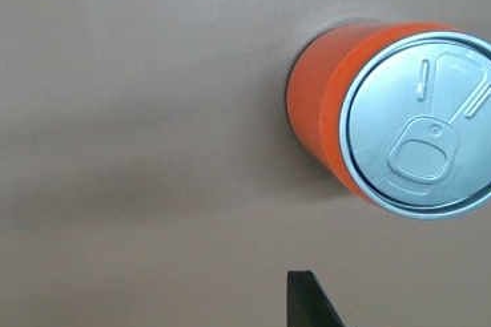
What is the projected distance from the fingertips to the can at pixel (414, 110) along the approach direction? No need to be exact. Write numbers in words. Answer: twenty-eight centimetres
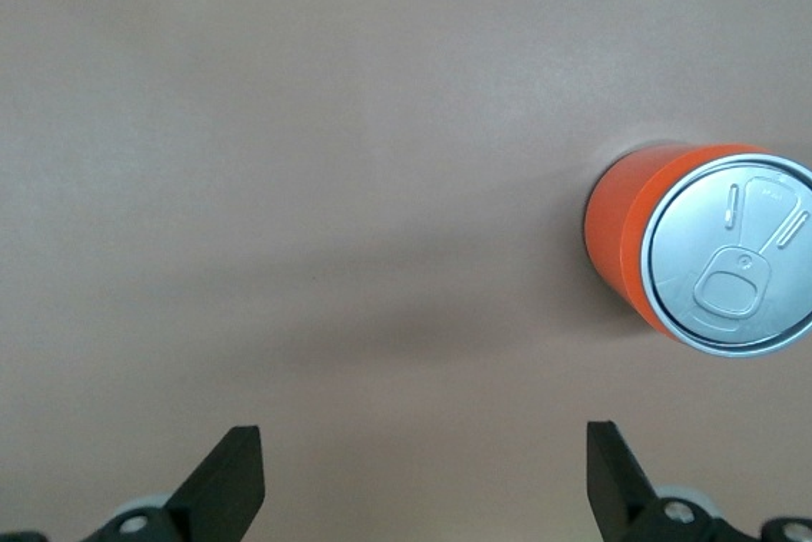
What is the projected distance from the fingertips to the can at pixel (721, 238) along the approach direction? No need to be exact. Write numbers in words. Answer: twenty-eight centimetres
